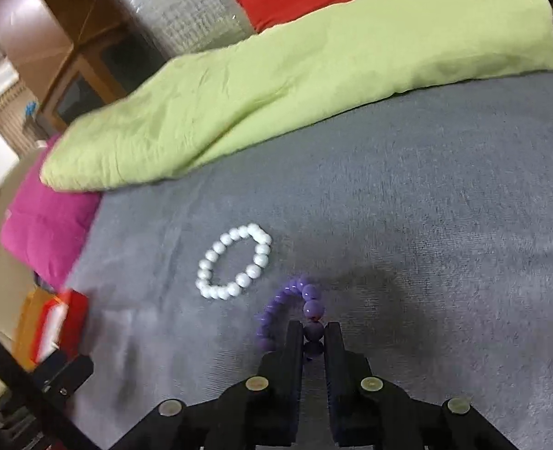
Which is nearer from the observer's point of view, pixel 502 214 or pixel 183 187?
pixel 502 214

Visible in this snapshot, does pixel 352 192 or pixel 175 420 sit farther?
pixel 352 192

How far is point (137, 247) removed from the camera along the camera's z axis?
0.34 meters

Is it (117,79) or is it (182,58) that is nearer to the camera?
(182,58)

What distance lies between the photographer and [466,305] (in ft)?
0.37

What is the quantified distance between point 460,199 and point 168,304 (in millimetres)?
244

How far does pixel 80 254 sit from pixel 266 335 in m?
0.52

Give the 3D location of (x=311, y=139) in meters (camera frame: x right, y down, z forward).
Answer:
(0.034, -0.087, 0.275)

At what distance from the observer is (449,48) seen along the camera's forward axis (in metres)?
0.20

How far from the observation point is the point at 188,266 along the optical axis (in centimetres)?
24.9

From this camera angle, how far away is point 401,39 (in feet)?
0.74

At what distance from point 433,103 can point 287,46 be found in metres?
0.20

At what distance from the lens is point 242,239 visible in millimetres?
230

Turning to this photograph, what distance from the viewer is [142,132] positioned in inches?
15.05

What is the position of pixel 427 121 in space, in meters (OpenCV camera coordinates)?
(0.127, -0.094, 0.210)

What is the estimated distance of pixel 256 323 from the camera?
0.563 ft

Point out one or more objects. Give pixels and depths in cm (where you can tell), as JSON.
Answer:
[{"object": "grey blanket", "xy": [489, 230], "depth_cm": 12.9}, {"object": "purple bead bracelet", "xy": [294, 308]}, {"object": "pink pillow", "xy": [48, 225]}, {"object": "green pillow", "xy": [287, 83], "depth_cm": 30.1}, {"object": "white bead bracelet", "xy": [234, 262]}]

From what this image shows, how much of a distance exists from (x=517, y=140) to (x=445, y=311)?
154 mm
